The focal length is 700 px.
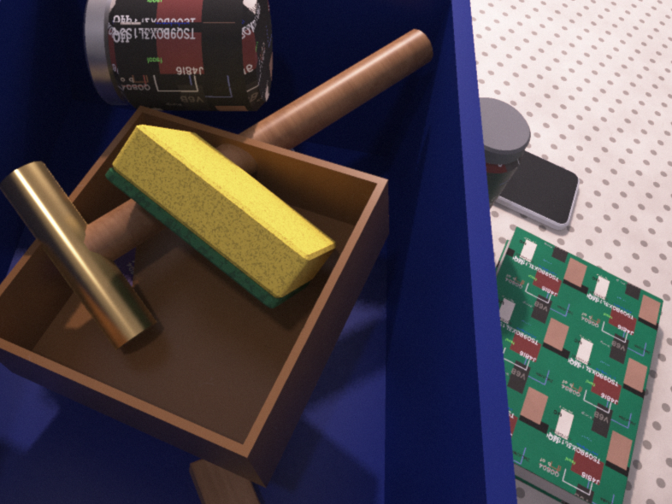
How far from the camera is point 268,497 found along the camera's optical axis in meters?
0.44

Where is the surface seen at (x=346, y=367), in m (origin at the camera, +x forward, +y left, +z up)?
(0.502, -0.008, -0.083)

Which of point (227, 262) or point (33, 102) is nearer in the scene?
point (227, 262)

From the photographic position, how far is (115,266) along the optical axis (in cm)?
39.1

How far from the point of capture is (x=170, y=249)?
1.436 ft

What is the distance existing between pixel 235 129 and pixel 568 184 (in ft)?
1.00

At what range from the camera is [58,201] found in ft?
1.26

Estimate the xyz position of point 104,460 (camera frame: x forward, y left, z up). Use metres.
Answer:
(0.433, 0.143, -0.129)

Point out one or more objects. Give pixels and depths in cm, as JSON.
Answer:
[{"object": "jar", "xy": [179, 51], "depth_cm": 40.4}, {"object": "sponge", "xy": [221, 212], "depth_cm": 34.6}, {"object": "hammer", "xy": [133, 225], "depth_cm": 39.2}, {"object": "bin", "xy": [200, 315], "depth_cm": 41.0}]

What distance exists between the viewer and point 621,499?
471 millimetres

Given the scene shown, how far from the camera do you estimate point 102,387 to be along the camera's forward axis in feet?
1.10

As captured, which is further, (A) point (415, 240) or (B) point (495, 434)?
(A) point (415, 240)

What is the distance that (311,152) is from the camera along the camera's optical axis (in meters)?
0.61

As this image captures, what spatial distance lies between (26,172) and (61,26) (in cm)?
19.2

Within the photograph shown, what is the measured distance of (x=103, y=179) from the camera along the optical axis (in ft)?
1.37

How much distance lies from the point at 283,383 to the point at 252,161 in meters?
0.15

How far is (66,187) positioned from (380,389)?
0.928 feet
